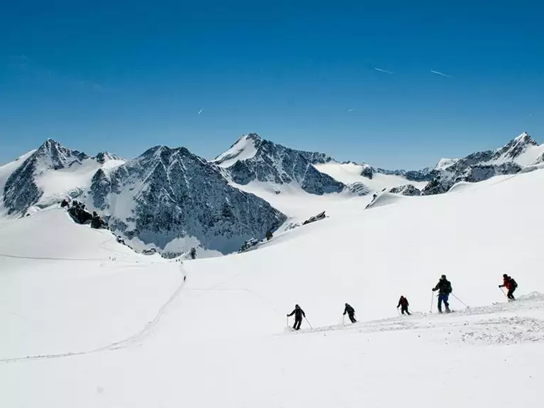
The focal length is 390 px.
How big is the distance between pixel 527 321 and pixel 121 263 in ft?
226

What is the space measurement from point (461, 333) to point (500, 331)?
54.1 inches

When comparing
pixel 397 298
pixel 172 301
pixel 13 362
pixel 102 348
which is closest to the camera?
pixel 13 362

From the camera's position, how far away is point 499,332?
14.5 m

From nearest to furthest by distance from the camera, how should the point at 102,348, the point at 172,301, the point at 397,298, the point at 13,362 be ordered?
the point at 13,362
the point at 102,348
the point at 397,298
the point at 172,301

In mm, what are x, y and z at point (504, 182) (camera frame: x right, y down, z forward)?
(37736, -3551, 63693)

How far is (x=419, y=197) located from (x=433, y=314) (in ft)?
192

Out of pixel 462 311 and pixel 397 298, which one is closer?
pixel 462 311

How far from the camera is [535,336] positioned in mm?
13345

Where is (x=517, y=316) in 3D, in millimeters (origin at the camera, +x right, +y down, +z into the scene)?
(10442, 4787, 16651)

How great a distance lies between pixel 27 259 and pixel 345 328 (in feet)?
240

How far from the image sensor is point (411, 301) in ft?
92.4

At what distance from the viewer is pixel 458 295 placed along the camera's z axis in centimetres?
2717

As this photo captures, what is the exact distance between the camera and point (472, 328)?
1557 cm

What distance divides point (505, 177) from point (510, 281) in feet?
188

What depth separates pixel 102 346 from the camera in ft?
81.6

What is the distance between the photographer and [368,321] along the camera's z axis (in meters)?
21.9

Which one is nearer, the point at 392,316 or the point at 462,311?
the point at 462,311

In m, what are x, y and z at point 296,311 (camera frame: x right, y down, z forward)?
(1.57, 6.86, 24.96)

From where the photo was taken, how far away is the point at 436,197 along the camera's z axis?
71279mm

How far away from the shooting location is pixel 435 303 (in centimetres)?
2731

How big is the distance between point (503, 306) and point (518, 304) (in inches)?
26.5
